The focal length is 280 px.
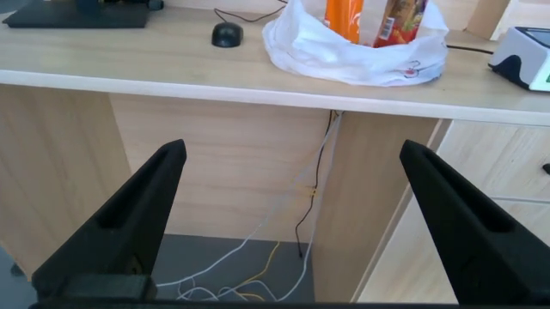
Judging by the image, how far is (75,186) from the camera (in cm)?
78.0

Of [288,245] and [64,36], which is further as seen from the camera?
[288,245]

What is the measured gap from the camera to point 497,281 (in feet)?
0.24

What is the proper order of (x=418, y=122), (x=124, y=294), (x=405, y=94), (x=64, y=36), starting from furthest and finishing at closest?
(x=64, y=36) > (x=418, y=122) > (x=405, y=94) > (x=124, y=294)

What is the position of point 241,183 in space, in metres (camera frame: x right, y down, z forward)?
(-0.122, 0.083, 1.076)

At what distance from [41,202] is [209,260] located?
663mm

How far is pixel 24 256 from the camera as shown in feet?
2.17

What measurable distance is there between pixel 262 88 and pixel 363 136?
0.37 m

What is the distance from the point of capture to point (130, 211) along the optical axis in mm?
87

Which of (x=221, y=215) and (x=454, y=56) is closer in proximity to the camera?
(x=454, y=56)

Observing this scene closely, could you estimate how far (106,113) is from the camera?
2.863ft

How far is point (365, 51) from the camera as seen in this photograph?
0.32 metres

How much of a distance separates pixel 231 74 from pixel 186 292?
0.98 m

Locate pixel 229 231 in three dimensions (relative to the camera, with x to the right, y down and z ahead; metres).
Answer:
(-0.197, 0.314, 1.263)

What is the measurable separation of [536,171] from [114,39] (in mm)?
731

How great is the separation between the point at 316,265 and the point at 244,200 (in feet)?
1.25

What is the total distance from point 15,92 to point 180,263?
0.84 meters

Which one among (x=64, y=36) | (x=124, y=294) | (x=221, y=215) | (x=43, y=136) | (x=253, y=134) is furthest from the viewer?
(x=221, y=215)

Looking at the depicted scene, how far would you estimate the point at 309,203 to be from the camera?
3.671 feet

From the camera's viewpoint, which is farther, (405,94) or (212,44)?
(212,44)

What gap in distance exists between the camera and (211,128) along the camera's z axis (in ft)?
3.06

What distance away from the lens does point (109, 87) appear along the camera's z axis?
37.2cm

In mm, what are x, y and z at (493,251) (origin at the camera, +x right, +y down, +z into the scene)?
(59, 24, 75)
